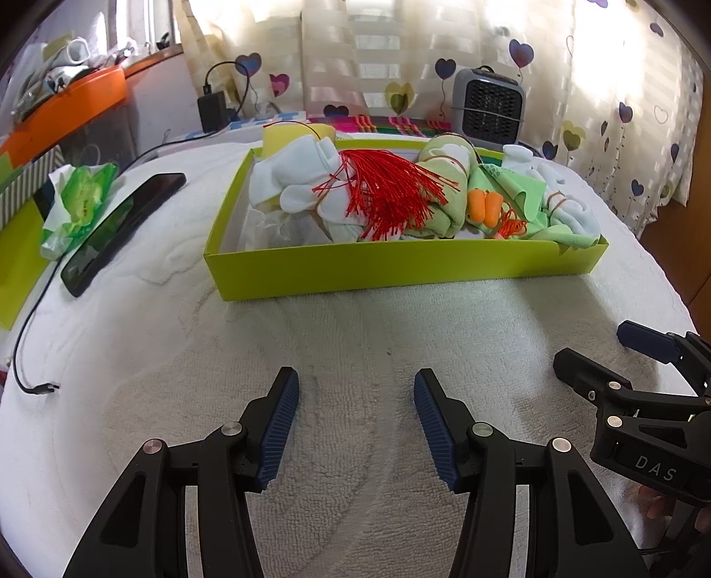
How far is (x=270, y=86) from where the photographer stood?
38.9 centimetres

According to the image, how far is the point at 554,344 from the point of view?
135 mm

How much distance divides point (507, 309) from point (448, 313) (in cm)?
4.0

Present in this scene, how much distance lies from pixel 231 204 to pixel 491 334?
0.177 m

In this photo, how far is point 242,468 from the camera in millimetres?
60

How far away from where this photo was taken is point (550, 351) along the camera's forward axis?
5.18 inches

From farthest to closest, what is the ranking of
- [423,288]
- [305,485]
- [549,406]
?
[423,288], [549,406], [305,485]

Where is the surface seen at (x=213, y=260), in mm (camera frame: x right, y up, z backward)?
(-68, 14, -122)

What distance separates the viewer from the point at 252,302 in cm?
15.0

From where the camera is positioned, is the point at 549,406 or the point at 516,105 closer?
the point at 549,406

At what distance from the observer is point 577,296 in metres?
0.161

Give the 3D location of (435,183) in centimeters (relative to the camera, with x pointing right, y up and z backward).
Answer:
(4.7, 6.3, -15.3)

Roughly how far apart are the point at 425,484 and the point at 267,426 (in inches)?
2.69

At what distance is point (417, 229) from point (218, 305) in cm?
12.3

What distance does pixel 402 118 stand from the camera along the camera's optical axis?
46.1 centimetres

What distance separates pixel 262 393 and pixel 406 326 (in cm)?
7.9

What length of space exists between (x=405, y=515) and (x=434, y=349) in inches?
3.17

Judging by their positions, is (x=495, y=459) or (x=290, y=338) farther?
(x=290, y=338)

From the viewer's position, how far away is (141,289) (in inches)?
6.09

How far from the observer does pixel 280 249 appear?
0.123 metres

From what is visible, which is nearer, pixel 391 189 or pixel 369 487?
pixel 369 487

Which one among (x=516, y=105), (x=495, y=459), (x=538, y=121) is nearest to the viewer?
(x=495, y=459)

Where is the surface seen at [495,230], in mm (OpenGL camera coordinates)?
(95, 41, -171)
